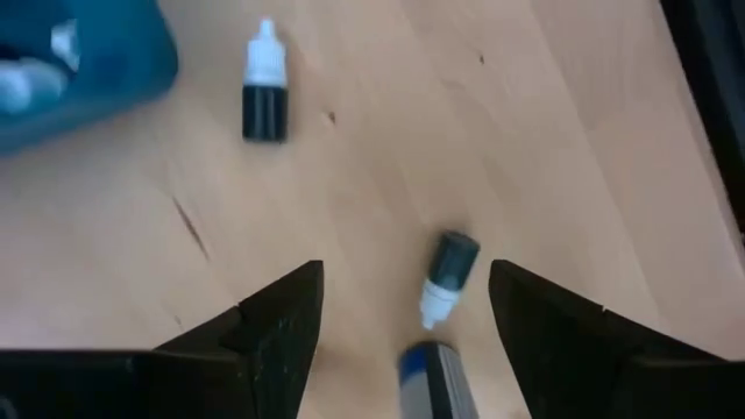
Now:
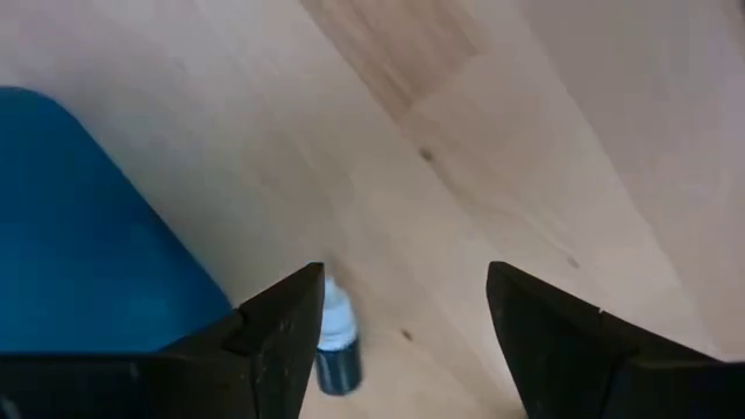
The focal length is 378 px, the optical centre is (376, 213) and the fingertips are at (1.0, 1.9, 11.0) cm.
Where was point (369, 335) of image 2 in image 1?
[298, 100]
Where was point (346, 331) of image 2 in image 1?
[277, 74]
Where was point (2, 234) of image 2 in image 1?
out of view
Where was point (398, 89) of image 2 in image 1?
out of view
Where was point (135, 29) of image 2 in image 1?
out of view
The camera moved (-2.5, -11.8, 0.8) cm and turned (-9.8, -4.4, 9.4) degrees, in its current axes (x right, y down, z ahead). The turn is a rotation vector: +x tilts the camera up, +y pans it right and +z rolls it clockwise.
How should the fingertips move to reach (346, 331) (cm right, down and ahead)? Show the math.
Same point in image 1: (277, 74)
Lens distortion: small
Without the rotation = (277, 74) rotated by (9.8, 4.4, -9.4) degrees = (273, 16)
Shift in y = 16 - 331 = -315 px
Pixels from centre = 16 - 213 = -197 px
Depth = (focal length * move down - pixels from centre * move ahead) / shift = (378 * (-11.8) - (-197) * 0.8) / (-315) = (-4460.4 - (-157.6)) / (-315) = -4302.8 / (-315) = 13.7 cm
Right of the camera = (x - centre x) * depth / focal length = (346 - 376) * 13.7 / 378 = -1.1 cm
Down from the camera = (y - centre y) * depth / focal length = (331 - 213) * 13.7 / 378 = 4.3 cm
From the fingertips = (right, down, depth) - fingertips = (-1.1, 4.3, 13.7) - (1.0, 1.9, 11.0) = (-2.1, 2.4, 2.7) cm
Between the fingers? no
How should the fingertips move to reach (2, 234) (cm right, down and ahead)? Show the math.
Same point in image 1: out of view, so can't triangulate
Estimated depth ≈ 9.8 cm
Right of the camera = (x - centre x) * depth / focal length = (2 - 376) * 9.8 / 378 = -9.7 cm
Down from the camera = (y - centre y) * depth / focal length = (234 - 213) * 9.8 / 378 = 0.5 cm
From the fingertips = (right, down, depth) - fingertips = (-9.7, 0.5, 9.8) - (1.0, 1.9, 11.0) = (-10.7, -1.4, -1.2) cm
Between the fingers? no
